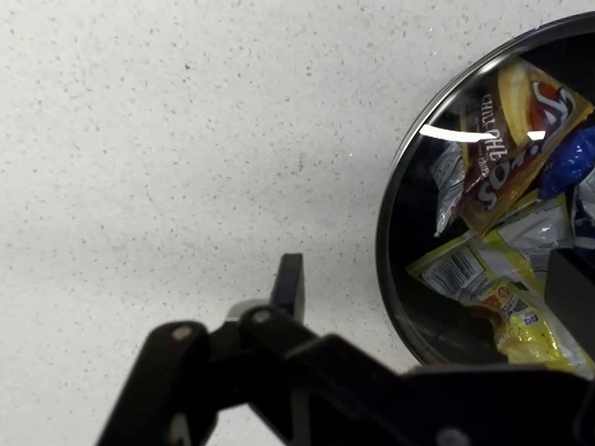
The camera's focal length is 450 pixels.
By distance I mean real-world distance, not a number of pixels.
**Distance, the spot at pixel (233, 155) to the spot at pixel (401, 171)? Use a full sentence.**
Going straight from the spot at pixel (233, 155) to the spot at pixel (401, 171) covers 12.9 centimeters.

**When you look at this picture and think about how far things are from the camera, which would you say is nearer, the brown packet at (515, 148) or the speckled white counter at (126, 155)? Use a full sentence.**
Of the two, the brown packet at (515, 148) and the speckled white counter at (126, 155), the one nearest the camera is the brown packet.

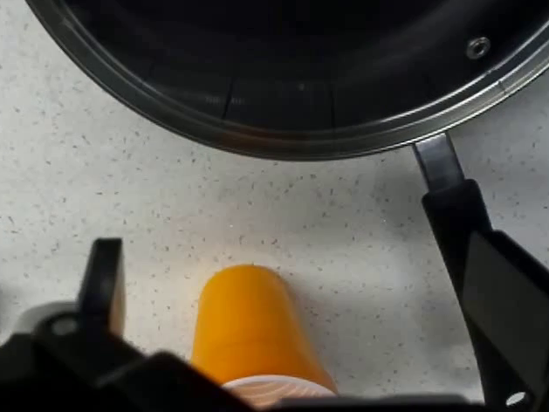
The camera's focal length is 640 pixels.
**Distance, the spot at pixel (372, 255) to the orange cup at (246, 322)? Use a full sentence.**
Going straight from the spot at pixel (372, 255) to the orange cup at (246, 322) covers 10.6 centimeters.

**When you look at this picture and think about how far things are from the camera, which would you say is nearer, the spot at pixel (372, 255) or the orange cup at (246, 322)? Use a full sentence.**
Of the two, the spot at pixel (372, 255) and the orange cup at (246, 322), the one nearest the camera is the orange cup at (246, 322).

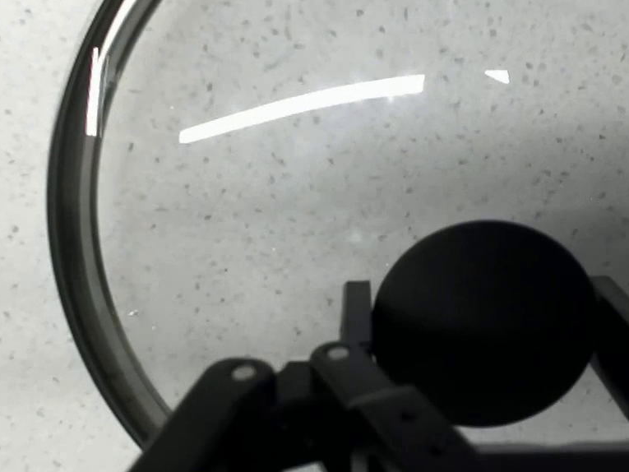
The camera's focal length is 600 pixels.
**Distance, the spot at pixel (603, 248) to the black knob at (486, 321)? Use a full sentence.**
Going straight from the spot at pixel (603, 248) to the black knob at (486, 321) covers 11.8 centimeters.

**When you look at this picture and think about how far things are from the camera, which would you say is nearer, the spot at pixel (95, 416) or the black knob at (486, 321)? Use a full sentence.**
Of the two, the spot at pixel (95, 416) and the black knob at (486, 321), the one nearest the camera is the black knob at (486, 321).

